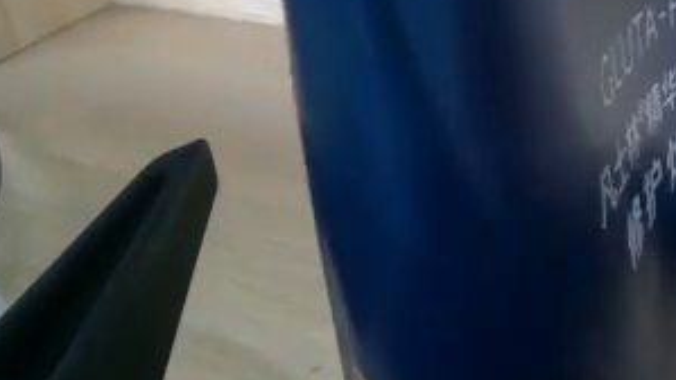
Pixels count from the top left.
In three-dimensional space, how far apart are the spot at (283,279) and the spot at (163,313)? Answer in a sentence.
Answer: The estimated distance from the spot at (163,313) to the spot at (283,279) is 157 mm.
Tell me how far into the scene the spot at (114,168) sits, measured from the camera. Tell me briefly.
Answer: The depth at the spot at (114,168) is 334 mm.
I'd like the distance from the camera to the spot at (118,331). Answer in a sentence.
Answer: The spot at (118,331) has a depth from the camera of 91 mm.
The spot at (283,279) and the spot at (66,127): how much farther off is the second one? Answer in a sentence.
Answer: The camera's distance to the spot at (66,127) is greater than its distance to the spot at (283,279) by 105 mm.
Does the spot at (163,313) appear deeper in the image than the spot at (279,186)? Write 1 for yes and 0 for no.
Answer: 0
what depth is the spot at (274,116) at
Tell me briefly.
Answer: The depth of the spot at (274,116) is 359 mm.
